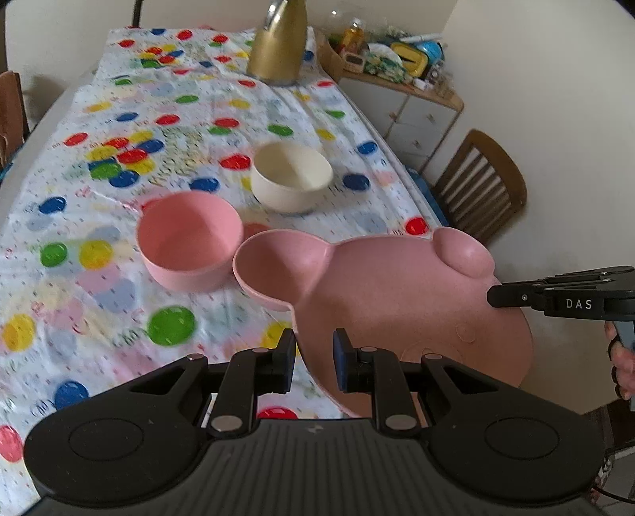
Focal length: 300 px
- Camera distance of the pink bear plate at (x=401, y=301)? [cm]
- About 20.7 centimeters from the camera.
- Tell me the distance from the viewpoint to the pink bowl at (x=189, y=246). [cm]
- 32.8 centimeters, roughly.
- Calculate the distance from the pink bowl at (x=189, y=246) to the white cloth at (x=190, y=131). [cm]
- 25.8 centimeters or so.
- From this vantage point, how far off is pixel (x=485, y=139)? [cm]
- 93.7 centimeters from the camera.
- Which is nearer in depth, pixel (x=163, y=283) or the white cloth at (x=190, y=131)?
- Pixel (x=163, y=283).
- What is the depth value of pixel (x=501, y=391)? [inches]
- Roughly 2.5 inches from the viewpoint.
